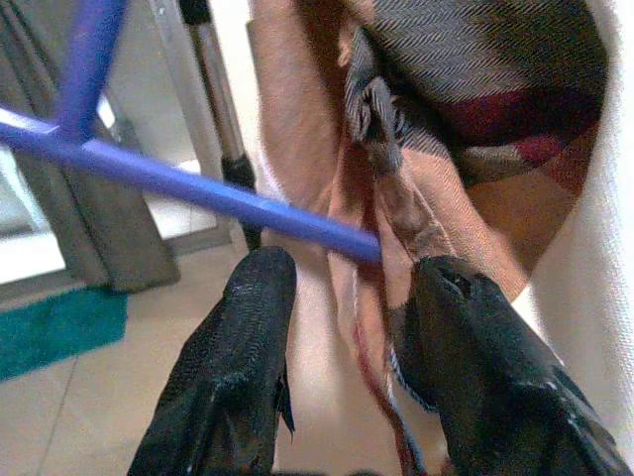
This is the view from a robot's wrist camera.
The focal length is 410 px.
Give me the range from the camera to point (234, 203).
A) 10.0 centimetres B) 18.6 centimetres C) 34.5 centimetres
A
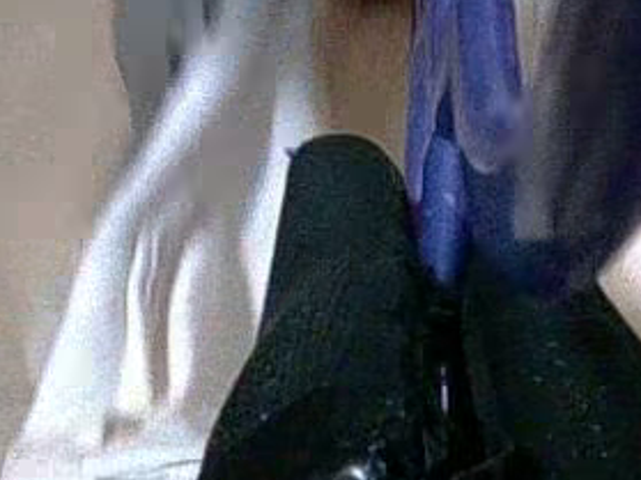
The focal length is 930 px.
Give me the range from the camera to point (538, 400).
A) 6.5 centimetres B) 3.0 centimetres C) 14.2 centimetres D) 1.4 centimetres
A
